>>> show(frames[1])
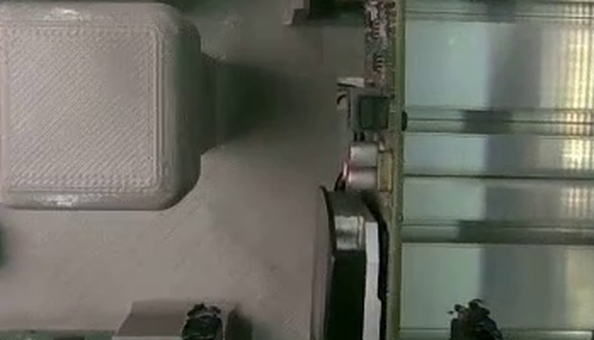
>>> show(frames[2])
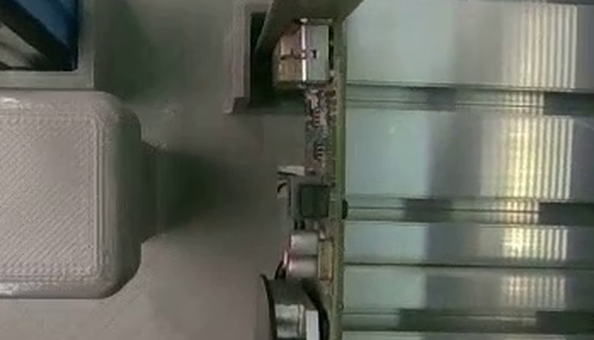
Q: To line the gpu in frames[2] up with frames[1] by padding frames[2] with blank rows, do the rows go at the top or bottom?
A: bottom
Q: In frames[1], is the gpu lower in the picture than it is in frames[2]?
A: no
